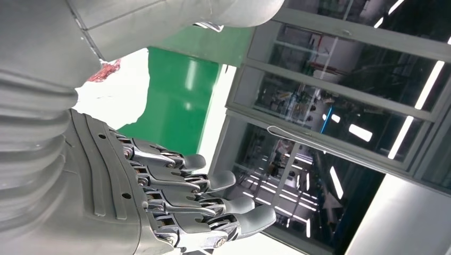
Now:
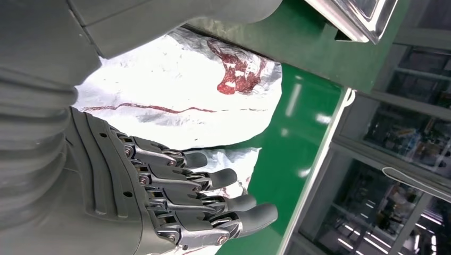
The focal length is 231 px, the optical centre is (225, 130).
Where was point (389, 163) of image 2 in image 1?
[273, 123]
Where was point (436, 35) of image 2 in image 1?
[300, 15]
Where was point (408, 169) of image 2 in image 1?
[287, 126]
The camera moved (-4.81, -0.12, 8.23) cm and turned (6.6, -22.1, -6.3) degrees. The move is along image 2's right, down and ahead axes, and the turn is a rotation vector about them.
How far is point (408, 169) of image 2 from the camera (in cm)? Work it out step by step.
Match in image 1: (287, 126)
Lens distortion: small
With the camera's turn undone = (287, 126) rotated by (-6.6, 22.1, 6.3) degrees = (399, 169)
Parallax in x = 399 - 408 = -9 px, too small to triangulate
Depth: about 211.9 cm
